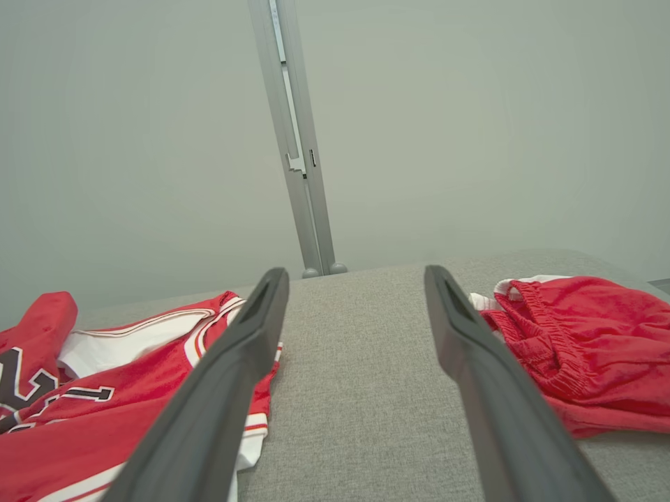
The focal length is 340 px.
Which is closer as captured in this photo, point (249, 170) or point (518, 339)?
point (518, 339)

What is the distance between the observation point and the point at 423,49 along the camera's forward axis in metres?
0.632

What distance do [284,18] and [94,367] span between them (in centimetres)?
62.0

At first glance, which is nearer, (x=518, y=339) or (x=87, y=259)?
(x=518, y=339)

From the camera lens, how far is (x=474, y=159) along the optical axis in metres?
0.712

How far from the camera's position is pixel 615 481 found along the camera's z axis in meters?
0.191

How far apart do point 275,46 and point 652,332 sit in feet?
2.221

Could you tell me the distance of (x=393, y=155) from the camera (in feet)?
2.325

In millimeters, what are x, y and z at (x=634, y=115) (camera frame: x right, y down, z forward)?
(623, -283, 673)

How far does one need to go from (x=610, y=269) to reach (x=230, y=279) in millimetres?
710

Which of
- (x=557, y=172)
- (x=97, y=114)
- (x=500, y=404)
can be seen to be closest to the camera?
(x=500, y=404)

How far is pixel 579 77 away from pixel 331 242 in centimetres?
60.6

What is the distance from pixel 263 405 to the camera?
0.879 feet

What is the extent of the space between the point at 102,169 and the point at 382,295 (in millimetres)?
647

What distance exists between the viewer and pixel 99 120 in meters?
0.663

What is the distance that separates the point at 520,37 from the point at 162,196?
30.62 inches

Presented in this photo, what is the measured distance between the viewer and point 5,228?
0.741 m

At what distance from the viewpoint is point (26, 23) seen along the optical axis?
594 millimetres

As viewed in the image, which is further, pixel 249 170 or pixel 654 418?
pixel 249 170

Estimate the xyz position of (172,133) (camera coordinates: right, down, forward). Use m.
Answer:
(-0.322, -0.233, 0.678)

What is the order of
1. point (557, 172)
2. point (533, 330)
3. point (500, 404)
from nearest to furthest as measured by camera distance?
point (500, 404)
point (533, 330)
point (557, 172)

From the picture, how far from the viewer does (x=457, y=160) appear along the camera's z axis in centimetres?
71.2

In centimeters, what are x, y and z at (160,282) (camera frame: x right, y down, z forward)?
(-40.9, 7.4, 80.3)
